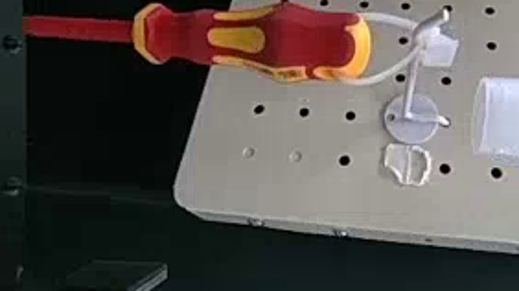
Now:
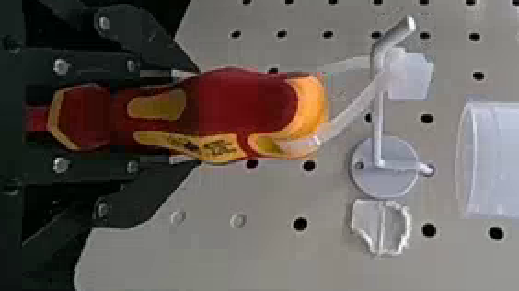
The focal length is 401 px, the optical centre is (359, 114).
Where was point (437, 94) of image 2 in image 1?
[457, 62]
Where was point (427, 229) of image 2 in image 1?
[444, 167]
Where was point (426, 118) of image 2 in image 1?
[445, 80]
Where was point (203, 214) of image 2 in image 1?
[268, 151]
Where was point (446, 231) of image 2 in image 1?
[457, 169]
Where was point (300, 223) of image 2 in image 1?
[345, 160]
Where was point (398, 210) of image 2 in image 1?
[421, 153]
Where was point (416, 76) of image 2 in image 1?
[445, 51]
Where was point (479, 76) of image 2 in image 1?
[492, 46]
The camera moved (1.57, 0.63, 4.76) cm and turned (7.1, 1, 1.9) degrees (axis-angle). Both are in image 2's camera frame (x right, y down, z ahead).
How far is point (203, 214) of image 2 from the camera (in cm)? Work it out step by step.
Match in image 1: (268, 151)
Lens distortion: small
Without the rotation = (268, 151) rotated by (-7.1, -1, -1.9) degrees = (261, 205)
Shift in x = 261 - 203 = 58 px
Pixels from centre = 261 - 359 = -98 px
Depth = (focal length * move right - pixels from centre * move ahead) / shift = (401 * 1.57 - (-98) * 4.76) / 58 = (629.57 - (-466.48)) / 58 = 1096.05 / 58 = 18.9 cm
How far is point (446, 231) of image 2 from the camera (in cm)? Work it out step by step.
Match in image 1: (457, 169)
Lens distortion: small
Without the rotation = (457, 169) rotated by (-7.1, -1, -1.9) degrees = (455, 217)
Shift in y = 217 - 231 = -14 px
Pixels from centre = 217 - 114 = 103 px
Depth = (focal length * move down - pixels from centre * move ahead) / shift = (401 * 0.63 - 103 * 4.76) / (-14) = (252.63 - 490.28) / (-14) = -237.65 / (-14) = 17.0 cm
